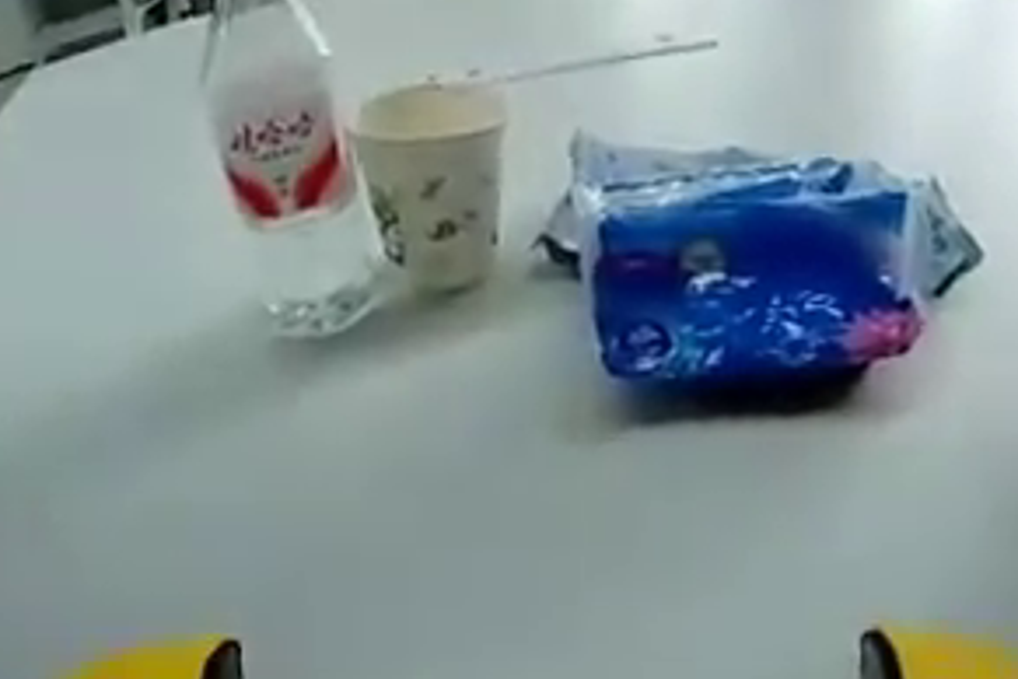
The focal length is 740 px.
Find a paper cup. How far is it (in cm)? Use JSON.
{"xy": [435, 180], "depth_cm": 30.1}
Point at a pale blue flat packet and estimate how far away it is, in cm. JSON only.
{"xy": [939, 232], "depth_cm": 33.5}
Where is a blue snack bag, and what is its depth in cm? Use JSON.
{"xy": [750, 274], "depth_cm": 28.5}
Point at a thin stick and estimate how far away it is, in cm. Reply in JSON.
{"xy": [599, 61], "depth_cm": 60.9}
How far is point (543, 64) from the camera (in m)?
0.602
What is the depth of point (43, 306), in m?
0.356
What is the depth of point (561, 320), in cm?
32.3
